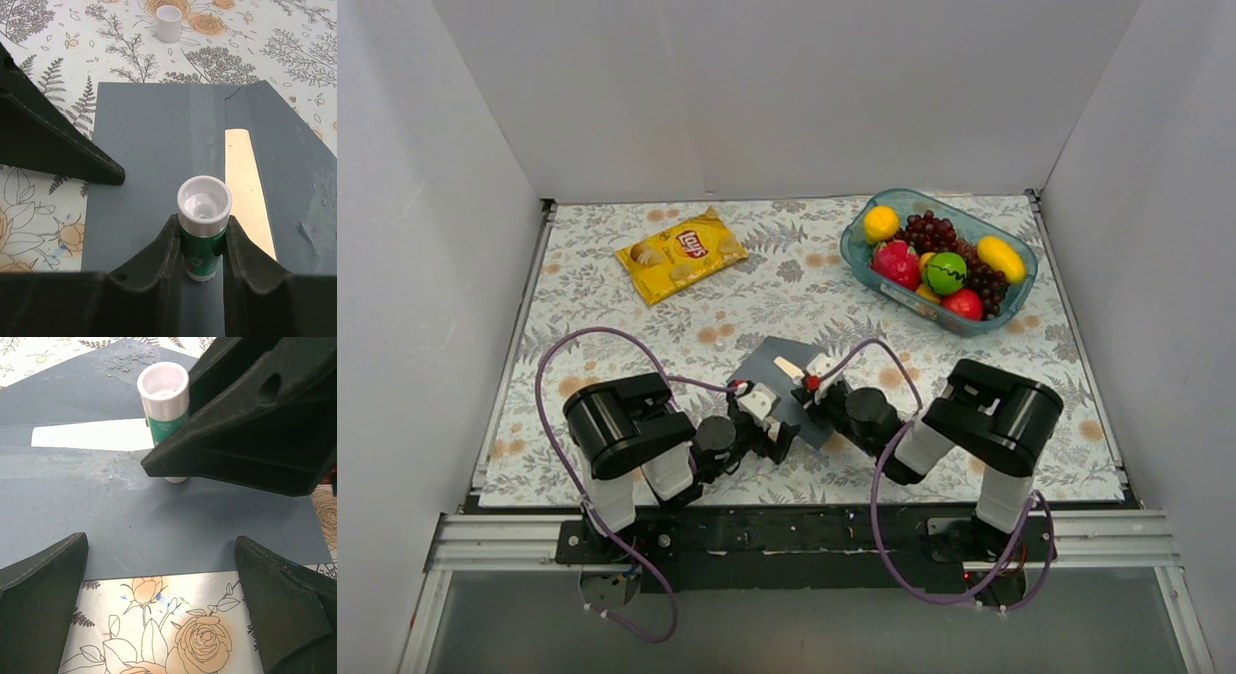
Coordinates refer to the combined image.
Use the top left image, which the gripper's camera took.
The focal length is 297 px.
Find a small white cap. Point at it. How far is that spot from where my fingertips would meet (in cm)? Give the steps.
Where the fingertips would meet: pixel (204, 222), depth ~ 14.9 cm
Small white cap: pixel (168, 23), depth ~ 23.1 cm
Forward = object depth - fingertip depth = 23.1 - 14.9 = 8.2 cm
Right of the fingertips ~ -2.9 cm
Down from the fingertips ~ -14.6 cm
Straight-line distance = sqrt(forward**2 + right**2 + down**2) = sqrt(8.2**2 + (-2.9)**2 + (-14.6)**2) = 17.0 cm
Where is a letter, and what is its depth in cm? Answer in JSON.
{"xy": [245, 174], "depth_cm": 19.6}
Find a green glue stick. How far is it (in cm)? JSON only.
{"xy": [203, 227], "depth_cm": 10.4}
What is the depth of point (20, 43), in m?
0.23
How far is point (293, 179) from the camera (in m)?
0.20
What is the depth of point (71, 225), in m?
0.17
